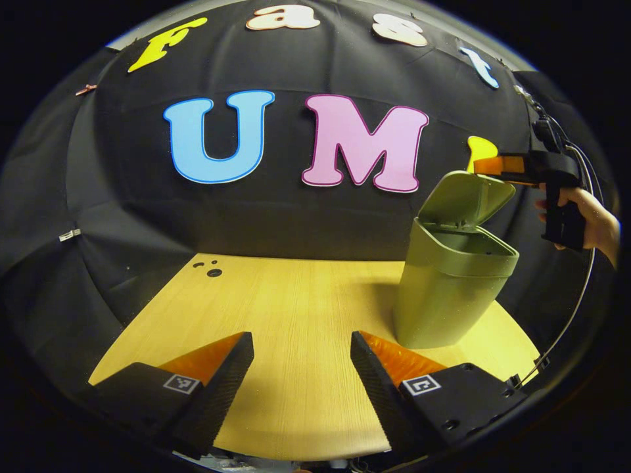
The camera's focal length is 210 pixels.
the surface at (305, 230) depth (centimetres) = 65.3
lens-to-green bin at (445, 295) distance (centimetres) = 30.8
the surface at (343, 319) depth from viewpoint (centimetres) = 47.8
